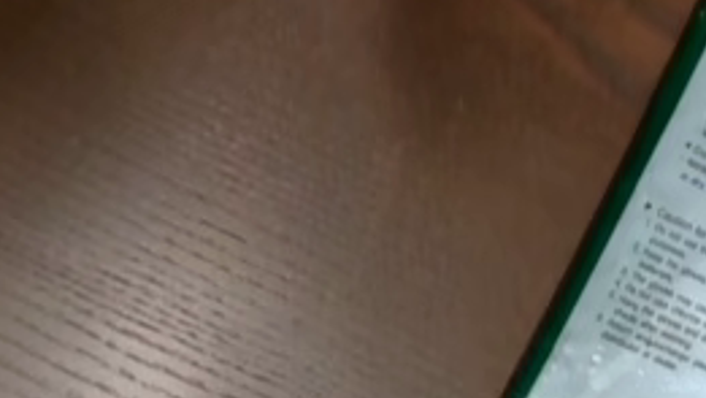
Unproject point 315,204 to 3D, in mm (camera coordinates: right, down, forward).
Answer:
(-9, 2, 235)

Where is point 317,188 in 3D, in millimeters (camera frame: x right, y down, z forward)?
(-8, -2, 234)

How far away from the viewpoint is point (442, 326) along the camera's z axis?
0.238 m

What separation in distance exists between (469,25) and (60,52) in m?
0.102

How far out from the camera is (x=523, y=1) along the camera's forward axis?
0.225 m

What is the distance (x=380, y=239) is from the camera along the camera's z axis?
23.5 centimetres

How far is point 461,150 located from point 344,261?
4.3 cm

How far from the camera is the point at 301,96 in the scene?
0.758 ft

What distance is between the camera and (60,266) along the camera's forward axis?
240mm

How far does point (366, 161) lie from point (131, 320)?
0.249ft

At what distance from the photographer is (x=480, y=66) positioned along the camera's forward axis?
22.8cm

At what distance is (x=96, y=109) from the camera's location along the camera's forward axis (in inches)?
9.22

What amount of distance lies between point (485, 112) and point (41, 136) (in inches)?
4.44

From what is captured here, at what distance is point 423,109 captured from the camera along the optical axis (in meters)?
0.230

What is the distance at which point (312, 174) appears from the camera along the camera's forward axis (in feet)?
0.767

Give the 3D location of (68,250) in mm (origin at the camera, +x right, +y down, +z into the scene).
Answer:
(-73, 14, 240)

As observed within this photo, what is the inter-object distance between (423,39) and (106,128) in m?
0.083

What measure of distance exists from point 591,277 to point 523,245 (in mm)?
20
